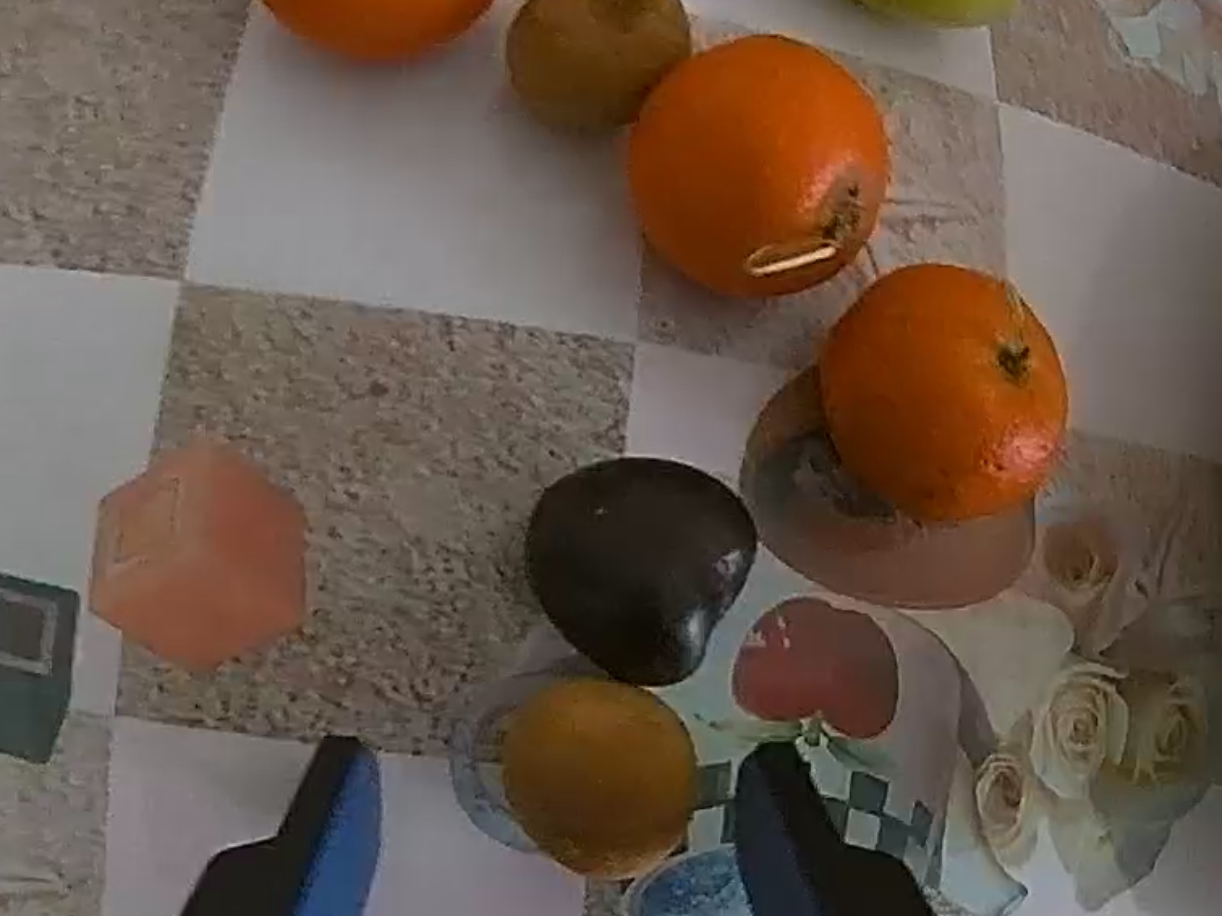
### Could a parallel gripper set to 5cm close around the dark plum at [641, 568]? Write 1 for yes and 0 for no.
1

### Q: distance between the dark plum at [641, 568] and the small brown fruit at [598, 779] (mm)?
26mm.

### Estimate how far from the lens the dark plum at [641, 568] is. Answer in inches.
4.7in.

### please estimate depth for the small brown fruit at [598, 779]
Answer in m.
0.115m.

